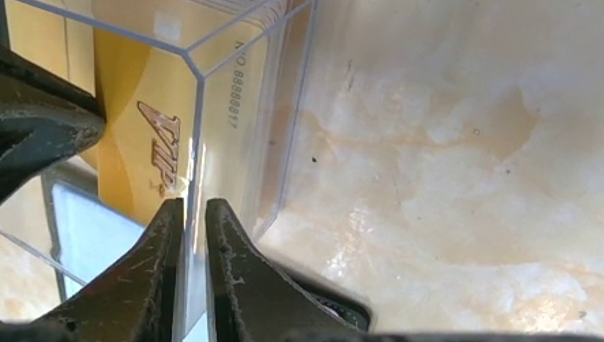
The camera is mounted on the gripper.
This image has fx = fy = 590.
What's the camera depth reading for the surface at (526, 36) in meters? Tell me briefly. About 0.149 m.
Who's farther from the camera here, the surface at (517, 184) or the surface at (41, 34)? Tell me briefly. The surface at (41, 34), I'd say.
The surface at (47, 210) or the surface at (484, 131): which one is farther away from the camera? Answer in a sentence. The surface at (47, 210) is farther.
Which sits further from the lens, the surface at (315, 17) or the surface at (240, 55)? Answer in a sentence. The more distant is the surface at (315, 17).
